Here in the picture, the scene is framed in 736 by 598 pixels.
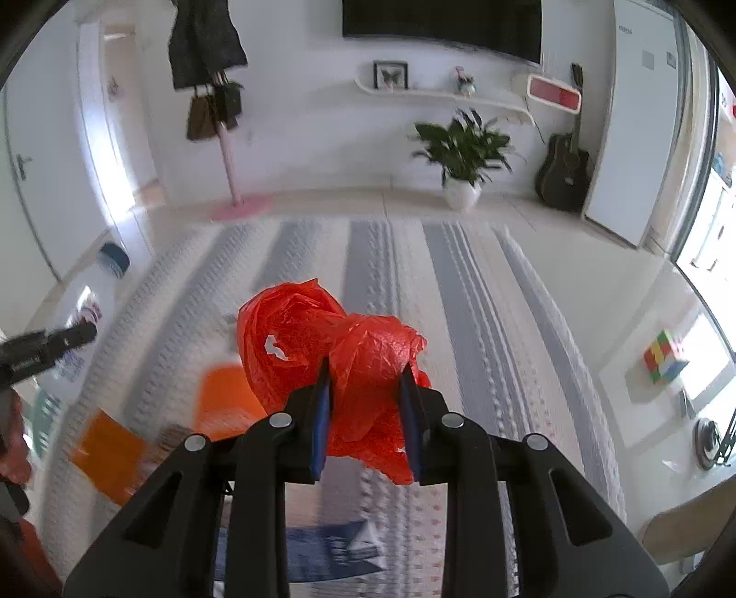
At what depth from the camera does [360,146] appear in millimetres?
1422

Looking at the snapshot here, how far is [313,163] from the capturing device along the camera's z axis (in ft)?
4.89

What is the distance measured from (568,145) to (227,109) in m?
1.91

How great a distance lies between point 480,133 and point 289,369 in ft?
4.48

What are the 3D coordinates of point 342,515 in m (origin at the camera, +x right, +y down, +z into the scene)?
(-0.019, 0.163, 0.168)

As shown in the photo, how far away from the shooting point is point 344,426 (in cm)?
10.4

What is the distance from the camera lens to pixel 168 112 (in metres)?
1.14

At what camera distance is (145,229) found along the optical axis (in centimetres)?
144.6

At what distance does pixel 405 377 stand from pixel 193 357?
0.28 metres

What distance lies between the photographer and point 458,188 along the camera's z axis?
4.183ft

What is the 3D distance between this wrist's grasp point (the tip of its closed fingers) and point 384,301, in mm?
207

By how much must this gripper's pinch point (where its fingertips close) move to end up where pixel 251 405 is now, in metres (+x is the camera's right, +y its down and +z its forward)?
(-0.089, 0.044, 0.064)

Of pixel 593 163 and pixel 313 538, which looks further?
pixel 593 163

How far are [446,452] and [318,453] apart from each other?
0.113 ft

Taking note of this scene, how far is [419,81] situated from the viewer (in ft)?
3.77

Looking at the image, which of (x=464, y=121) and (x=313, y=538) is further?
(x=464, y=121)

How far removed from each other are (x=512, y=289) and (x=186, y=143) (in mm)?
1905

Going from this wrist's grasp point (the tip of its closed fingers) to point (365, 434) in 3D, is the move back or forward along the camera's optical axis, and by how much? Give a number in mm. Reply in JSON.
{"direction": "back", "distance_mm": 24}

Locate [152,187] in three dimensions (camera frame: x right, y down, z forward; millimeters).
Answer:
(-2304, -1200, 2210)

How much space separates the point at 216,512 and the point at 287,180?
68.60 inches

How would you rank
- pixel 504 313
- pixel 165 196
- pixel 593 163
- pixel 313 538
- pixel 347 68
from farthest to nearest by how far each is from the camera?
pixel 165 196
pixel 593 163
pixel 347 68
pixel 504 313
pixel 313 538

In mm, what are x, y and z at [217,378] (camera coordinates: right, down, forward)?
(-122, 64, 202)

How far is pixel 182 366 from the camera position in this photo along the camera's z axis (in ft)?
0.86

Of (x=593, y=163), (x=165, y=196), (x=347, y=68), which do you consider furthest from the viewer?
(x=165, y=196)

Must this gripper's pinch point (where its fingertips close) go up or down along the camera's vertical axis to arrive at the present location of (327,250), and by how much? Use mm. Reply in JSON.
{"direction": "up", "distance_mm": 110}

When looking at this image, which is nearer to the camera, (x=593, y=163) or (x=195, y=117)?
(x=195, y=117)

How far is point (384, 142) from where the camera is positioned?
140.5cm
